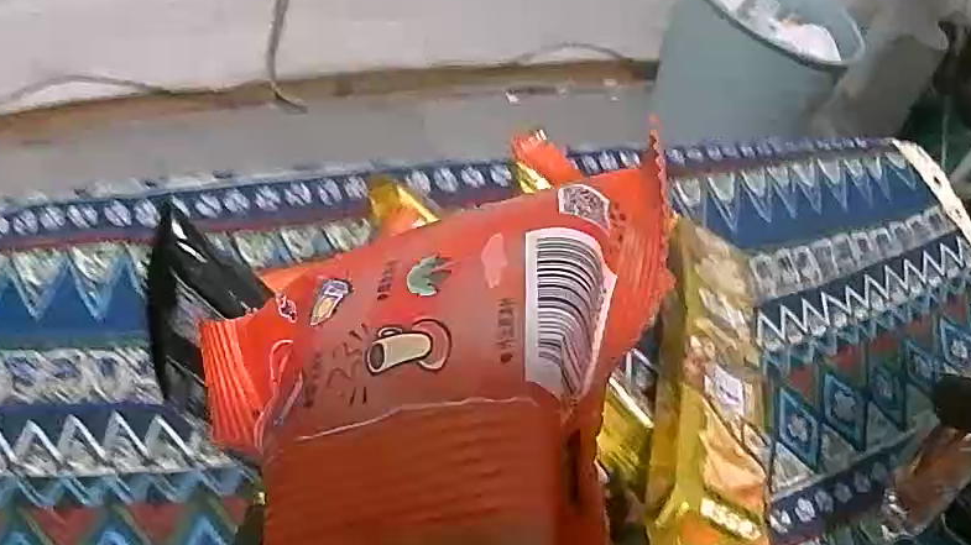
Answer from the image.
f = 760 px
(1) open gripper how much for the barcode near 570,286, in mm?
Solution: 13 mm.
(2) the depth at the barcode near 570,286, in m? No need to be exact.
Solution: 0.12 m.
